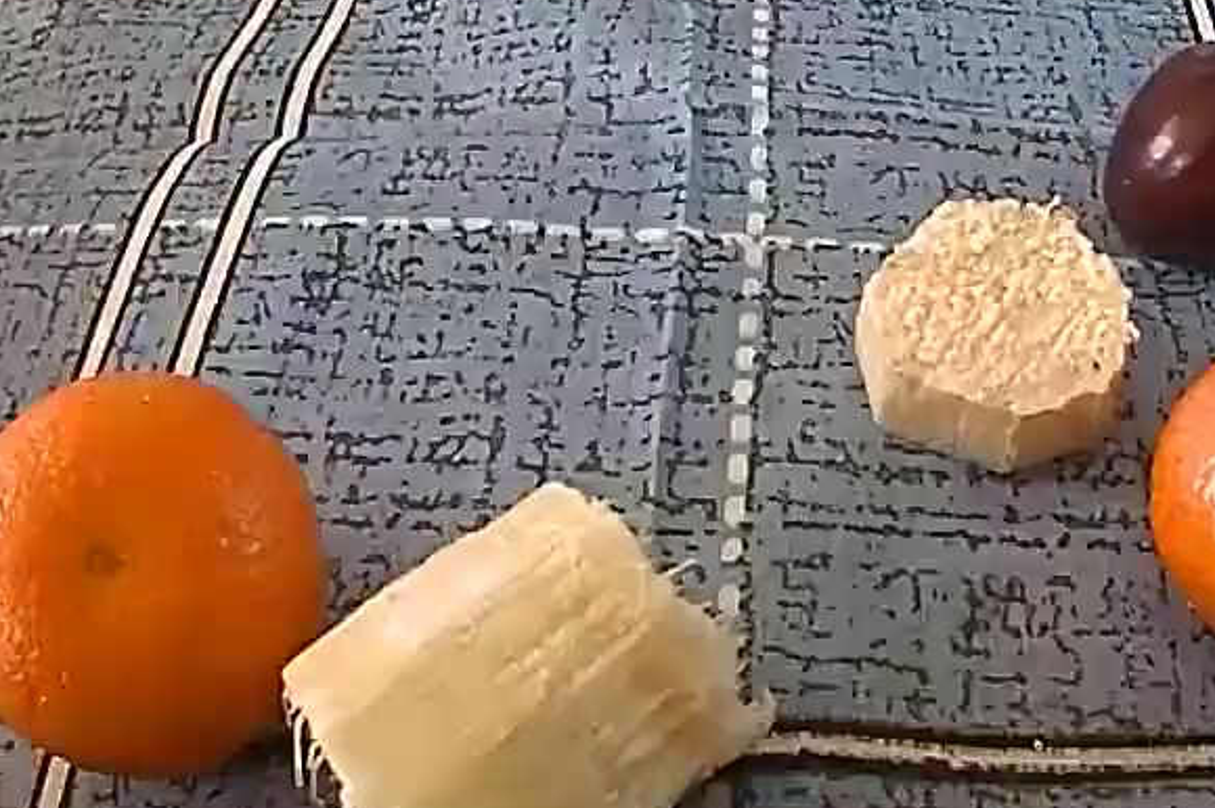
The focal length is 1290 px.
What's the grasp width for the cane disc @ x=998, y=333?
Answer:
Approximately 29 millimeters.
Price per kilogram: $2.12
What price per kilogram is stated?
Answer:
$2.12
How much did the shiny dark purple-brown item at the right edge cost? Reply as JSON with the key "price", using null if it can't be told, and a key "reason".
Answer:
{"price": null, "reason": "The photo doesn't show what it cost."}
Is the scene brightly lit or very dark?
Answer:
Brightly lit
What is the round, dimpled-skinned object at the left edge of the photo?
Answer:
An orange citrus fruit
